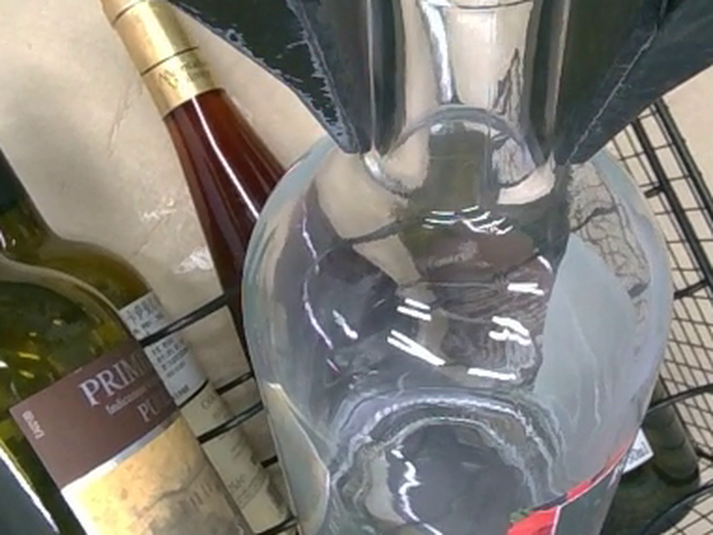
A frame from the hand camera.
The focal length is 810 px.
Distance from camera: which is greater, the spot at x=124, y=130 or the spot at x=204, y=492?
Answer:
the spot at x=124, y=130
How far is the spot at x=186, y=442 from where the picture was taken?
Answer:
25.7 centimeters
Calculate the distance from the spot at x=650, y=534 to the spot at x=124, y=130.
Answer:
31.0 centimeters
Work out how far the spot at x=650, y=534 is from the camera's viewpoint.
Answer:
34.7 centimeters
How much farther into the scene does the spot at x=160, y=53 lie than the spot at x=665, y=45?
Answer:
26.5 centimeters
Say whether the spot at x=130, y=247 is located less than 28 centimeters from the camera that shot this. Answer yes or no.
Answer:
no
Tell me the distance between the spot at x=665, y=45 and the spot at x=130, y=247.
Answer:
34.8 centimeters
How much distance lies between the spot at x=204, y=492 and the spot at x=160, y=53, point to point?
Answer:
19.3 centimeters
